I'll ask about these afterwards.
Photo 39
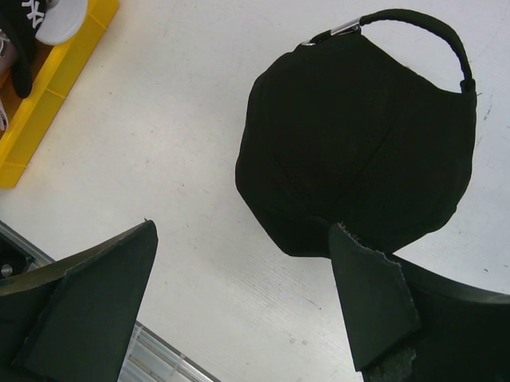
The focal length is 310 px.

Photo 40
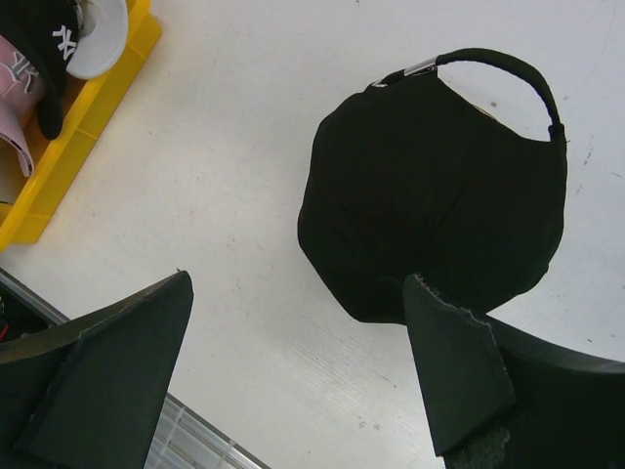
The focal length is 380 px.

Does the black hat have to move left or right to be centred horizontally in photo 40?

left

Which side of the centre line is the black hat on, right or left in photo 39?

right

